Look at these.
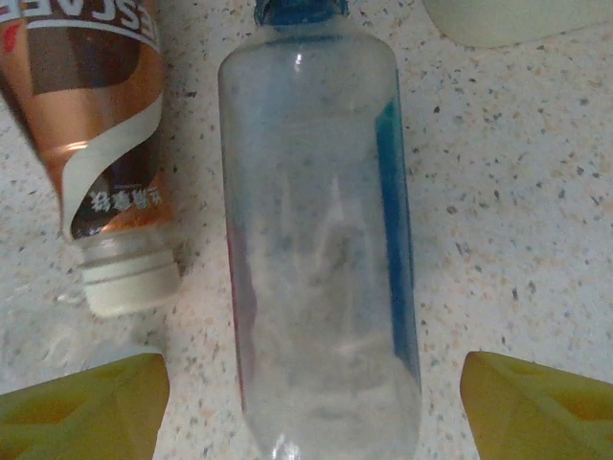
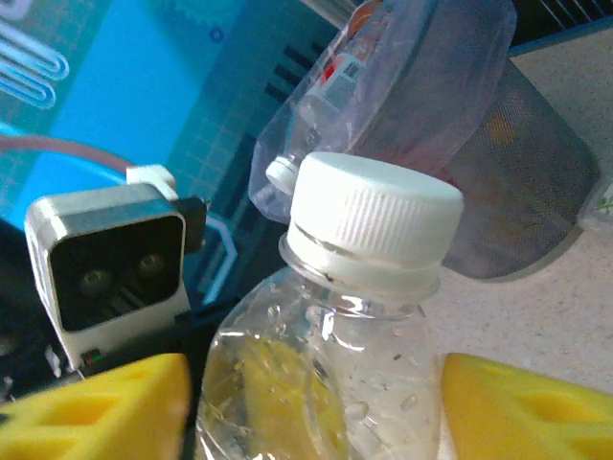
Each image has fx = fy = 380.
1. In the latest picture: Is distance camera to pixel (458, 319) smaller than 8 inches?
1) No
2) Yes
1
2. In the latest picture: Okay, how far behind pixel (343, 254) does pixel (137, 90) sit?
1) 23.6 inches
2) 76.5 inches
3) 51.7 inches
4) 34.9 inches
1
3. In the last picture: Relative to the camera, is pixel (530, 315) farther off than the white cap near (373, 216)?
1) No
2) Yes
2
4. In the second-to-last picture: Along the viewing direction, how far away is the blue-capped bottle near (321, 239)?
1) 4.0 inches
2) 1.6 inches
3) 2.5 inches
1
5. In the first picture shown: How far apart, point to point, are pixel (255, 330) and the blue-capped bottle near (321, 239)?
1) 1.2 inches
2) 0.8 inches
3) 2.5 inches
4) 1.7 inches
1
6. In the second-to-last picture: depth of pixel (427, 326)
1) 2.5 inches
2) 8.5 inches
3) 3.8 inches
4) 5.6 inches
4
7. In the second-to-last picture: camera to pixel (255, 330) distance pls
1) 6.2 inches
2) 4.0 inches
2
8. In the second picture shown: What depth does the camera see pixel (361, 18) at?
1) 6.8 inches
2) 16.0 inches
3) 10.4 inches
2
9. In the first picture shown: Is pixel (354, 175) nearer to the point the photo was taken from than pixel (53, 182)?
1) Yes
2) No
1
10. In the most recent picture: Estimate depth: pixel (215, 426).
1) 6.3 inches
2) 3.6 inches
2
